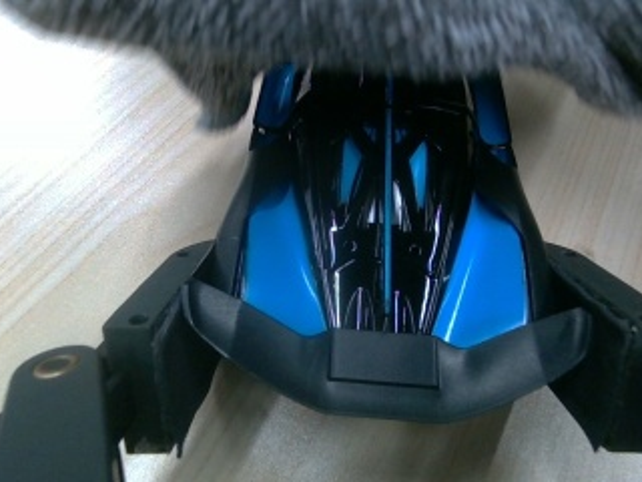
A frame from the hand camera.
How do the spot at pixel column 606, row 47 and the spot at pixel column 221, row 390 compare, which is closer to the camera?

the spot at pixel column 606, row 47

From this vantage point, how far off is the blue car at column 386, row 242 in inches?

around 2.9 inches

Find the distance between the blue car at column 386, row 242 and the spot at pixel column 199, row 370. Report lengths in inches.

around 1.5 inches

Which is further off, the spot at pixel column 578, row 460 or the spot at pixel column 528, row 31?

the spot at pixel column 578, row 460

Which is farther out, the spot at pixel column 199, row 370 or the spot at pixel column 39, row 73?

the spot at pixel column 39, row 73

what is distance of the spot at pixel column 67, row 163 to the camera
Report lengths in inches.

around 5.2 inches

